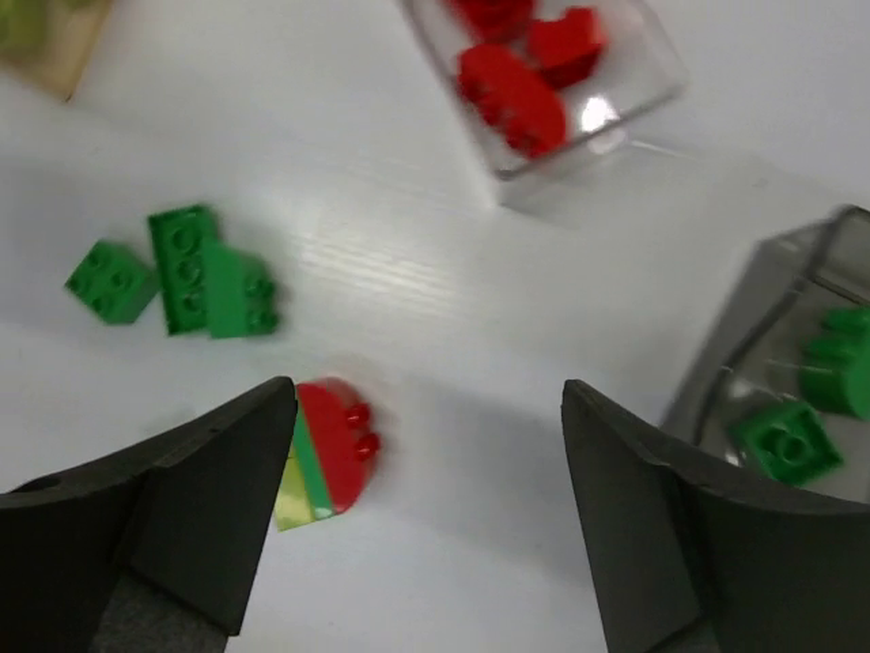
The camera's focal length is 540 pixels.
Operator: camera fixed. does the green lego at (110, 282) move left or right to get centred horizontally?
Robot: right
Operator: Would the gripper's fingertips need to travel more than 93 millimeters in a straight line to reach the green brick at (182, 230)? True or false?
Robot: true
